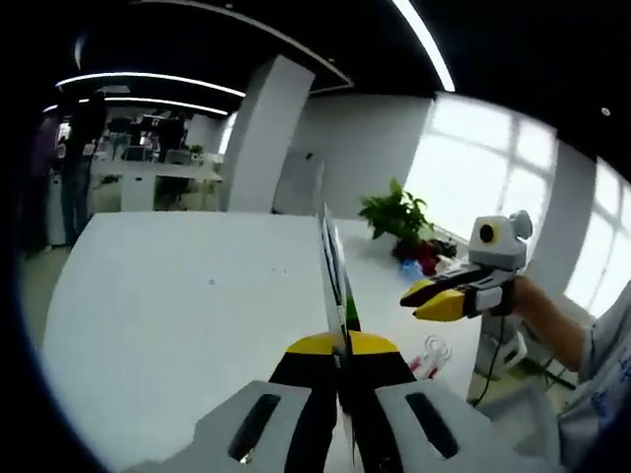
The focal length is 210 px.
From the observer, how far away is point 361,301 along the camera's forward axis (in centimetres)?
58.6

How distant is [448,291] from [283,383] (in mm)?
163

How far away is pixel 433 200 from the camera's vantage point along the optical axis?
219.0cm

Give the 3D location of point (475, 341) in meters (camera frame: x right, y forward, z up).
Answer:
(0.444, 0.504, -0.313)

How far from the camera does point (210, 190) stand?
8.679ft

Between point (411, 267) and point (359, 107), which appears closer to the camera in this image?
point (411, 267)

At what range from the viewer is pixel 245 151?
219.9 cm

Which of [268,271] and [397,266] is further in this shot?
[397,266]

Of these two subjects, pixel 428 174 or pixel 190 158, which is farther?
pixel 190 158

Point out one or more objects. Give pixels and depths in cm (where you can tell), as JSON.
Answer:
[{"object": "white table", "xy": [178, 325], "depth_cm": 28.0}, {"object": "potted plant", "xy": [398, 222], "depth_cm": 92.4}, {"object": "flat packet", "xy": [335, 276]}]

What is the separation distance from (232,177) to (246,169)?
214mm

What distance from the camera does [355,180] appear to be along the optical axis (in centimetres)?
271.4

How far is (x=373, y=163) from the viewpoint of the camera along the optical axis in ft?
8.40

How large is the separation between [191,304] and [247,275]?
19.8cm

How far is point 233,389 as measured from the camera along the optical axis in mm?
223

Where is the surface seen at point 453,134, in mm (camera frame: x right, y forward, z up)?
(1383, 1954, 1290)

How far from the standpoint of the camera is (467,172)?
1.92m

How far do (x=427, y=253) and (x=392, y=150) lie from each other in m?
1.88
